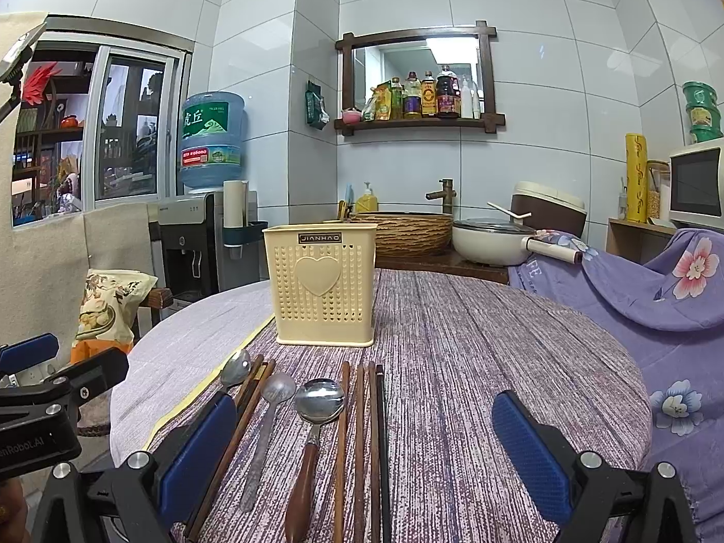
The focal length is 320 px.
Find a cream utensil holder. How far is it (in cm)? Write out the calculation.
Position in the image: (321, 267)
Edge pixels: (270, 284), (373, 285)
Span in the image = √((373 - 270)² + (285 - 284)²) = 103 px
Actual span ≈ 13.2 cm
Distance from the camera = focal length × actual span / span in the image = 320 × 13.2 / 103 = 41.0 cm
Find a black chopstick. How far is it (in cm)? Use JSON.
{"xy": [381, 373], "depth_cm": 33.8}
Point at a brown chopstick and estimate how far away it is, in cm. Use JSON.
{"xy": [343, 369], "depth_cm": 34.7}
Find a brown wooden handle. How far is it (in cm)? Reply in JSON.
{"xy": [298, 513], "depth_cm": 15.9}
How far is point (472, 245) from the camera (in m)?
0.911
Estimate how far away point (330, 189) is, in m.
1.422
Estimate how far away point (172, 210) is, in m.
1.015
